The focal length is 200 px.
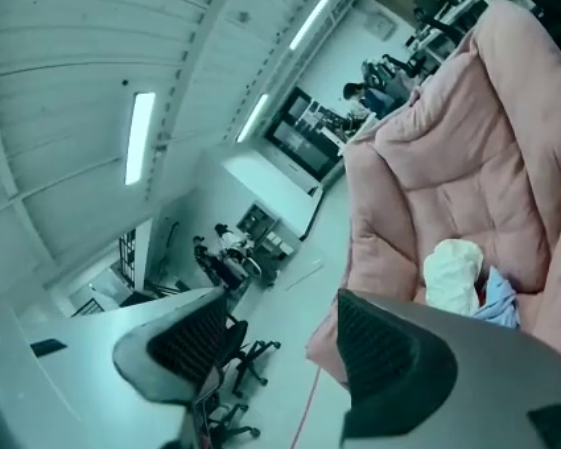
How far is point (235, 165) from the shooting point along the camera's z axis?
13.334ft

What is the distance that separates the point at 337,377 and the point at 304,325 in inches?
64.97

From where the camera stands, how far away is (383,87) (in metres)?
1.810

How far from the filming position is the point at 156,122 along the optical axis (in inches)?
86.00

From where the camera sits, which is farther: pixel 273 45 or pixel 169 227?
pixel 169 227

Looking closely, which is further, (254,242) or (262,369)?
(254,242)

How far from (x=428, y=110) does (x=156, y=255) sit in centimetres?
624.7

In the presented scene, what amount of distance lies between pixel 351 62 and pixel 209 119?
11.451 ft

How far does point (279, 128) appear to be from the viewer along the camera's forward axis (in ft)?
16.128

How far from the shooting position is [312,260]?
3.085m

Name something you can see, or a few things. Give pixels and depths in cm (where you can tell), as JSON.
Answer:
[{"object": "seat", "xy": [506, 152]}, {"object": "cloth", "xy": [456, 274], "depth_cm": 35.7}]

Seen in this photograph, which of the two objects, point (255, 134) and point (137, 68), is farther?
point (255, 134)

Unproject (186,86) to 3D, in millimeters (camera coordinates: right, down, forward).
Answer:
(-1158, -1644, 1944)

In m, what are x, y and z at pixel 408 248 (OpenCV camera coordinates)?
(0.378, 0.081, 0.538)

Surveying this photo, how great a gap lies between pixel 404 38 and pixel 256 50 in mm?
3449

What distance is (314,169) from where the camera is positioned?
5.067 metres

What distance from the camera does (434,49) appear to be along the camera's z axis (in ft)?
7.413

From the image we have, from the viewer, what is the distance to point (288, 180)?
4.866 meters
